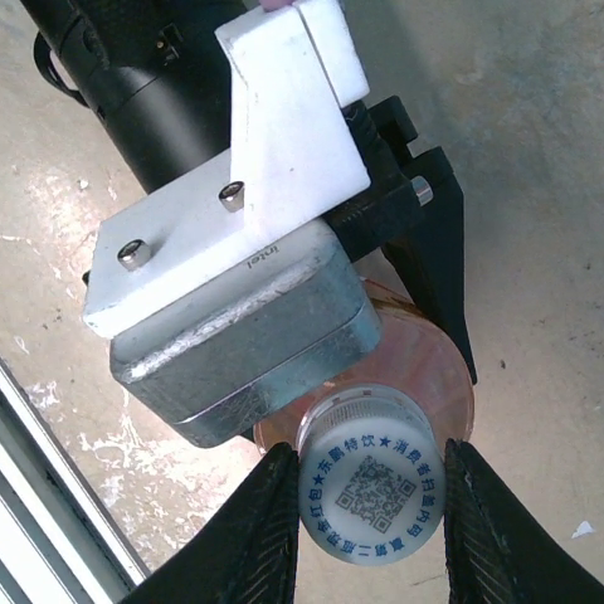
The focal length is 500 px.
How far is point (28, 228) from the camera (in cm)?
26.5
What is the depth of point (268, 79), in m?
0.069
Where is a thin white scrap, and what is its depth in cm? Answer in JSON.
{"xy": [585, 531], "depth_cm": 30.0}
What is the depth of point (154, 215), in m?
0.097
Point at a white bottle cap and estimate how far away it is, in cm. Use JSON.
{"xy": [371, 487], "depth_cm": 9.4}
